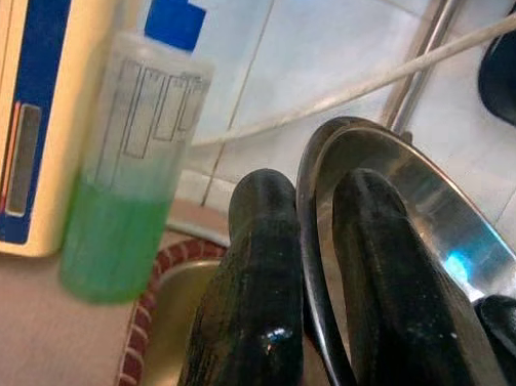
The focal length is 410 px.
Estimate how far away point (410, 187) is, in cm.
19.8
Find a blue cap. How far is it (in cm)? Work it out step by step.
Location: (173, 22)
Opposite edges: (151, 4), (203, 20)
Size in the image = √((203 − 151)² + (20 − 4)²) = 54 px
Actual size ≈ 2.9 cm
Distance = focal length × actual size / size in the image = 410 × 2.9 / 54 = 22.0 cm
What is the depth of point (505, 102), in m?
0.470
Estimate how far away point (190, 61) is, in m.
0.237
